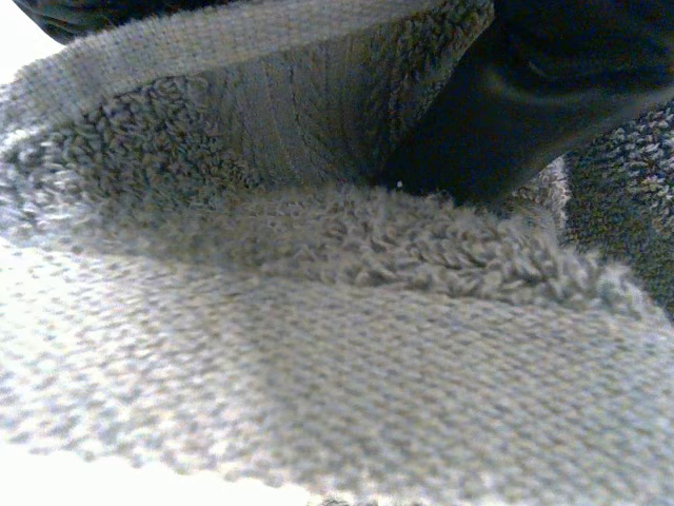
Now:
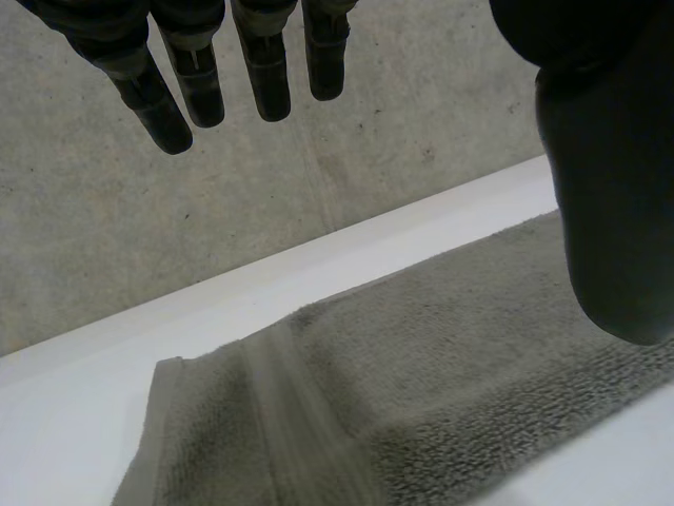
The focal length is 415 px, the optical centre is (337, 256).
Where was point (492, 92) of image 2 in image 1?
out of view
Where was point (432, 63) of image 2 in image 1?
out of view
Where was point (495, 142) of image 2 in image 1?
out of view
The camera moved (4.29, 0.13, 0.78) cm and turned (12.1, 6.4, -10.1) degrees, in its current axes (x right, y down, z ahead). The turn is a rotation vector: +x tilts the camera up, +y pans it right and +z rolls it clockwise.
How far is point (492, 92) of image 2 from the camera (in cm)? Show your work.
Same point in image 1: out of view, so can't triangulate
Depth ≈ 76.1 cm
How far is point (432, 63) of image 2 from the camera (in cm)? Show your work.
Same point in image 1: out of view, so can't triangulate
Depth ≈ 70.9 cm
